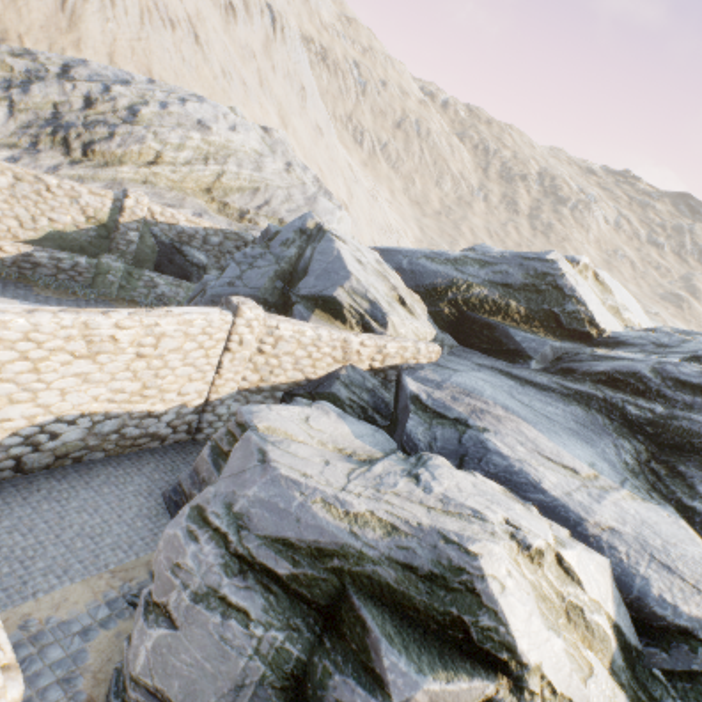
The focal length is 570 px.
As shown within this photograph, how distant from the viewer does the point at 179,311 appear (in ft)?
37.1

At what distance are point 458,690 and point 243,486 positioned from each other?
134 inches

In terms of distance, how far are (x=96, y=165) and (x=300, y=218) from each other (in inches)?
360

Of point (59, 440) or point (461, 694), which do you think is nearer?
point (461, 694)

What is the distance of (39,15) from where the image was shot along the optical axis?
4515cm

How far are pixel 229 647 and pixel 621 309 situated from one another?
2024 cm

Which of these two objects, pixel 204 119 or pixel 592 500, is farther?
pixel 204 119

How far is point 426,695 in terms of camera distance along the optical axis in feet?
18.4

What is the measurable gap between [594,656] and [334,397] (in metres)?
8.32

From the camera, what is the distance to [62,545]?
9274 millimetres

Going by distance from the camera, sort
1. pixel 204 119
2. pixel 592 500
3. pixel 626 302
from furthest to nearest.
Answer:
pixel 204 119, pixel 626 302, pixel 592 500

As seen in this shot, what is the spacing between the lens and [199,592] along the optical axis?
22.1ft

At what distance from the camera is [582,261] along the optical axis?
815 inches

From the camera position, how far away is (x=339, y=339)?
45.8 ft

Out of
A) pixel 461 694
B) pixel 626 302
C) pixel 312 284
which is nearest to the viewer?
pixel 461 694

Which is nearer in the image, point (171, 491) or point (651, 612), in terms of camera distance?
point (651, 612)

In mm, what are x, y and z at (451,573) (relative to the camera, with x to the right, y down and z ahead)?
(1158, 2495, 6365)

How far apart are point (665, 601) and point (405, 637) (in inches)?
161

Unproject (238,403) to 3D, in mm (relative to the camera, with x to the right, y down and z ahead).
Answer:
(-2451, 1162, 13339)

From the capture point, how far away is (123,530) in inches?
391

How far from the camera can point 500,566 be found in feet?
21.0

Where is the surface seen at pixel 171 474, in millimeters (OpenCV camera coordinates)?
(-3411, 2381, 11709)

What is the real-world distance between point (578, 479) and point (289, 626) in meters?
6.20
